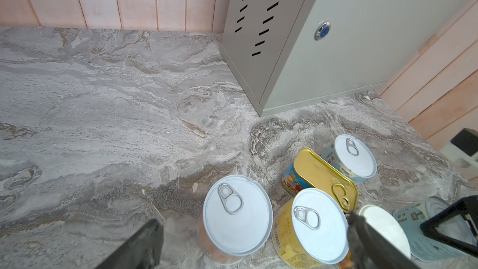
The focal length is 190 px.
Operator: lateral offset of the peach can at (237,214) from the gripper fingers? Tell me briefly.
Robot: From here, 1.5 cm to the left.
Operator: lateral offset of the yellow can at (310,225) from the gripper fingers? Tell me briefly.
Robot: From here, 6.7 cm to the right.
Operator: lateral offset of the gold-topped rectangular tin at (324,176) from the gripper fingers? Tell me briefly.
Robot: From here, 10.8 cm to the right.
Operator: how far ahead of the gripper tips is the yellow can at (310,225) along its axis
Tell me briefly.
Robot: 8.0 cm more.
Operator: For this image, determine the depth of the gold-topped rectangular tin. Tell me briefly.
Robot: Depth: 28.0 cm.
Operator: Given the gripper's current pointing direction, how far ahead of the fingertips is the peach can at (237,214)? Tell me briefly.
Robot: It's 7.4 cm.
